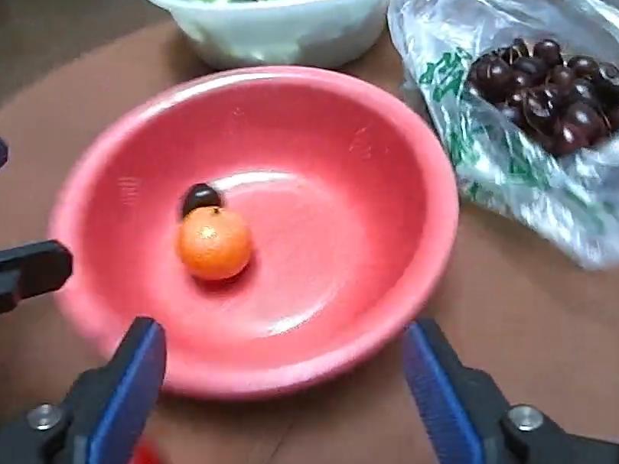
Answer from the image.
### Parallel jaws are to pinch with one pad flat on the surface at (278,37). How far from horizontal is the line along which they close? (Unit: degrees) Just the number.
15

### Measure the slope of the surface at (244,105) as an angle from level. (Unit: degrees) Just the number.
65

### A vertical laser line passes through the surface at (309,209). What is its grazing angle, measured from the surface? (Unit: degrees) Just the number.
87

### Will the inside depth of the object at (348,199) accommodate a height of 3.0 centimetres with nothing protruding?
yep

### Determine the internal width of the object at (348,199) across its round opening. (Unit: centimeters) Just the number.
17.9

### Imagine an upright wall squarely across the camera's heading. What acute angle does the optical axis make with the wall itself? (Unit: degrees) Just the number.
37

